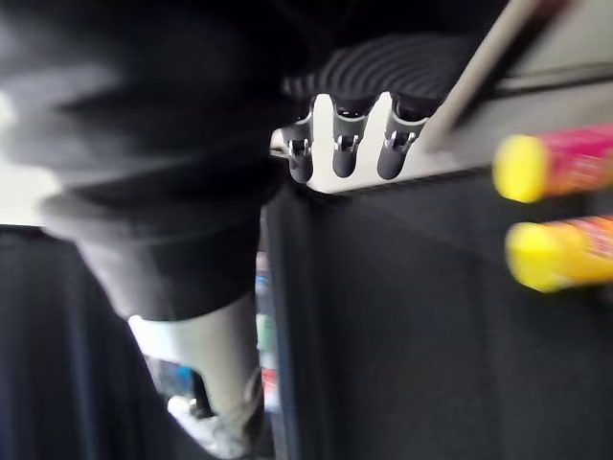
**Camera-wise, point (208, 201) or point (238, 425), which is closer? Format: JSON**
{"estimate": "point (208, 201)"}

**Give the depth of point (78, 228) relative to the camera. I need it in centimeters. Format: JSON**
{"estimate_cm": 5.3}

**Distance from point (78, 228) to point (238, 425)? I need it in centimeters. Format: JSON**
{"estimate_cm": 6.9}

